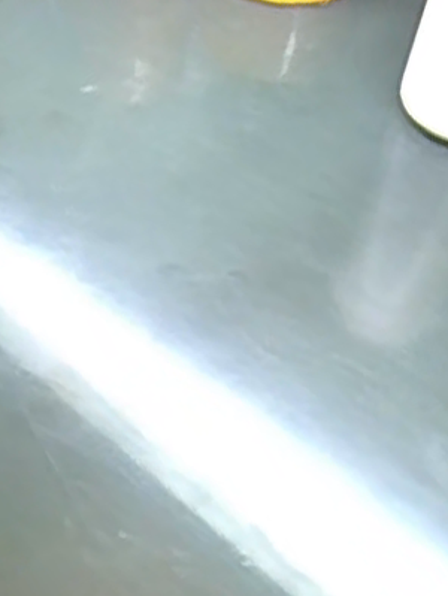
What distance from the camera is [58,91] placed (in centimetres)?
46.3

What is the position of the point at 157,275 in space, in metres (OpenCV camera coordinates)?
(-0.029, -0.010, 0.398)

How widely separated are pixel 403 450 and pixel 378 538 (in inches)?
1.41

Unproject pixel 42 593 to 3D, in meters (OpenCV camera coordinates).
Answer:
(-0.063, 0.103, 0.314)

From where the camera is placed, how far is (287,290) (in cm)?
40.0

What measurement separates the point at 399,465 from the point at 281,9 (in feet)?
0.922

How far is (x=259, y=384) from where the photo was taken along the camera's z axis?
14.74 inches

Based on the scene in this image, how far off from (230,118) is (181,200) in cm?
6.4

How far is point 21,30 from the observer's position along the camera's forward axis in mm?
491

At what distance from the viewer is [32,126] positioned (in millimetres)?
450

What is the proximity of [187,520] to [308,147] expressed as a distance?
20.5 cm

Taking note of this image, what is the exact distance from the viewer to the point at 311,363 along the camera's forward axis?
1.247 feet

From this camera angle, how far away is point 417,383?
1.236 feet

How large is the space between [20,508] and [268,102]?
25.0 cm

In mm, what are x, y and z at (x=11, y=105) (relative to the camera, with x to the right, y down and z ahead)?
(-107, -97, 455)

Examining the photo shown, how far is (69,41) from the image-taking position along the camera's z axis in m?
0.485

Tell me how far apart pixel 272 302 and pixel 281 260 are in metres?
0.023

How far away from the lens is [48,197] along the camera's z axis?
1.370ft
